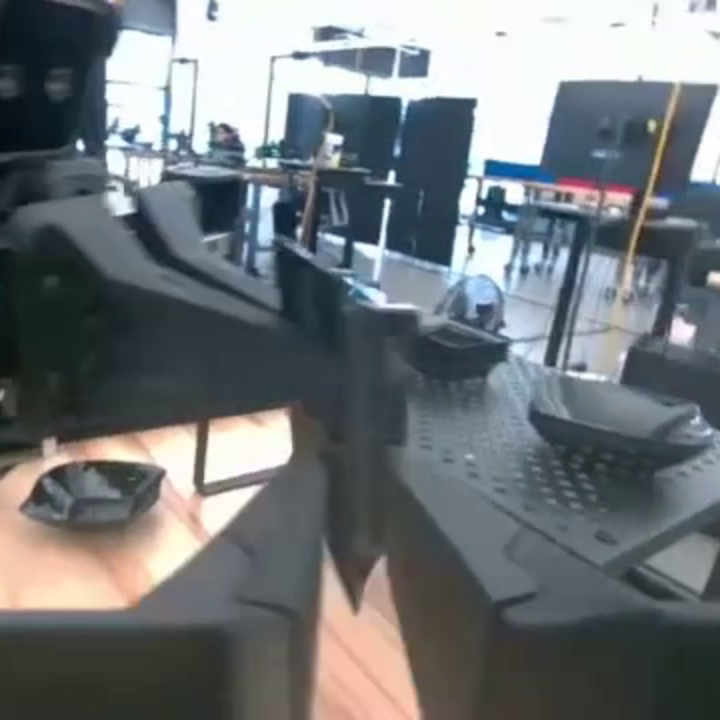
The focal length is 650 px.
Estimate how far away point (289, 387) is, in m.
0.15
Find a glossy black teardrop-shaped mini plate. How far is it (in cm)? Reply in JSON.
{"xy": [97, 493], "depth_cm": 46.0}
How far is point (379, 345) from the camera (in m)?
0.12
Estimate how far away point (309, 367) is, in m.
0.15
